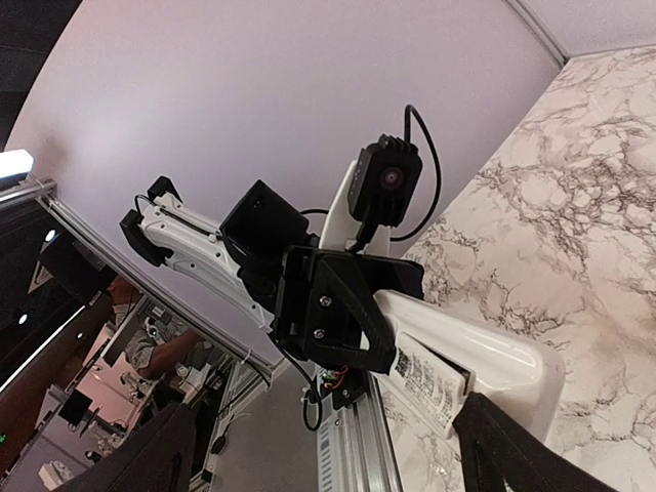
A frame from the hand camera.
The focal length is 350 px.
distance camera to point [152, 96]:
63.7 cm
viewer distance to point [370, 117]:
66.5 cm
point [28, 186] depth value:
59.0 cm
